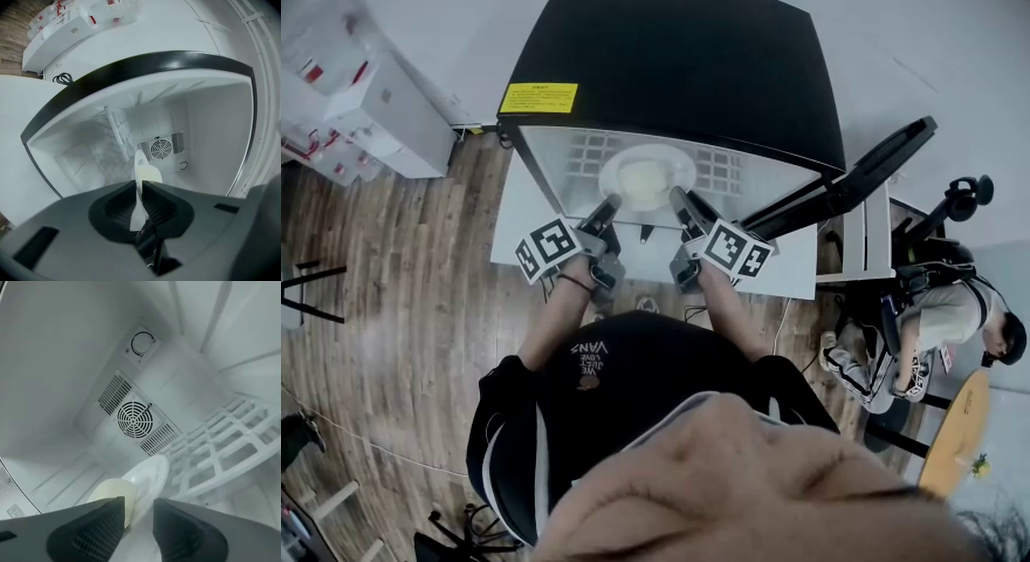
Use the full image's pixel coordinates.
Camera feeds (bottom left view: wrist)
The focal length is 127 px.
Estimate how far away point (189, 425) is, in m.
0.239
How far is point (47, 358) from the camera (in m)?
0.138
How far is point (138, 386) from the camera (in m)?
0.242
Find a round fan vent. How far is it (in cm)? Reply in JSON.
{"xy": [132, 419], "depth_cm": 26.7}
